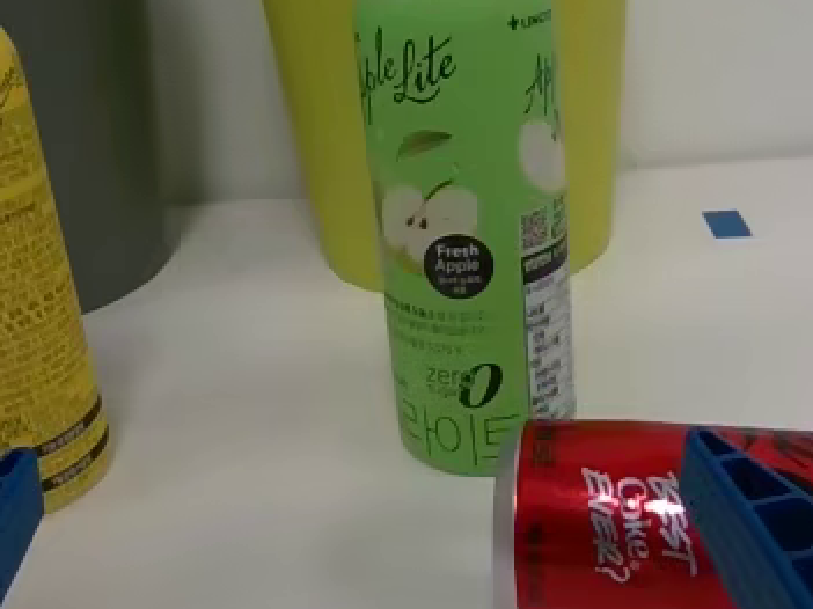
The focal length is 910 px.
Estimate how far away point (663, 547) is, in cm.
20.9
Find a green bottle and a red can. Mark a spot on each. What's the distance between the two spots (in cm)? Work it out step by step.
Green bottle: pixel (457, 47), depth ≈ 25.6 cm
Red can: pixel (573, 526), depth ≈ 21.6 cm
Gap across the image ≈ 12.3 cm
Depth gap = 25.6 - 21.6 = 4.0 cm
Total distance = √(gap across the image² + depth gap²) = √(12.3² + 4.0²) = 12.9 cm
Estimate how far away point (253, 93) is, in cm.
60.4
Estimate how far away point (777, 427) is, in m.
0.315
